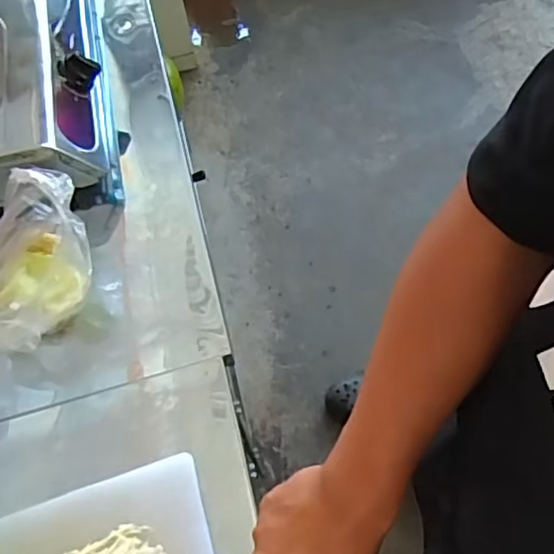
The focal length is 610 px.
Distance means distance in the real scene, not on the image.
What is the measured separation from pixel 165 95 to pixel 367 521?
1.943 feet

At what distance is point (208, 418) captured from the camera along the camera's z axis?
614 millimetres

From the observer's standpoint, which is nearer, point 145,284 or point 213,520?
point 213,520

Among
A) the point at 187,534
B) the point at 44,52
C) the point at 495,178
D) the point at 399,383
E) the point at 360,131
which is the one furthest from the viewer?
the point at 360,131

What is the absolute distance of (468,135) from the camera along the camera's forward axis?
164.5 centimetres

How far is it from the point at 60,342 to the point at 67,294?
0.069 metres

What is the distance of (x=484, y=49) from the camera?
179.6 cm

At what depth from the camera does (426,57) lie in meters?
1.794

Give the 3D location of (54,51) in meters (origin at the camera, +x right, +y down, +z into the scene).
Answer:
(-0.278, -0.282, 0.726)

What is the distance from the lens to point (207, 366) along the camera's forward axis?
0.637m

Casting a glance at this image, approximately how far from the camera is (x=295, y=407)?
138.5 centimetres

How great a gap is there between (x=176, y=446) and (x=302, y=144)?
120.9 cm

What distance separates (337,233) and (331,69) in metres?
0.556

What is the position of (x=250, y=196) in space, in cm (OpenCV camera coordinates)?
(-7.3, -22.3, 163.4)

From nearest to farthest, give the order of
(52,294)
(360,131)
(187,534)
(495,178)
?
(495,178)
(187,534)
(52,294)
(360,131)

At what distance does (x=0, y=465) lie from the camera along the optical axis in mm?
613

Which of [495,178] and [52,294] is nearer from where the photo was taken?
[495,178]

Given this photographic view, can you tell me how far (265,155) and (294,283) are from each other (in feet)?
1.293

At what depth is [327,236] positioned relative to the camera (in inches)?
61.90

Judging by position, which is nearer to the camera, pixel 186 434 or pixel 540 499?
pixel 540 499

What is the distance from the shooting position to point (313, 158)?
1657 millimetres

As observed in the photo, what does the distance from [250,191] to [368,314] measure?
0.468m

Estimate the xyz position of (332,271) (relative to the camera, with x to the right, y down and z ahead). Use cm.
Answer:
(13.9, -2.0, 152.4)
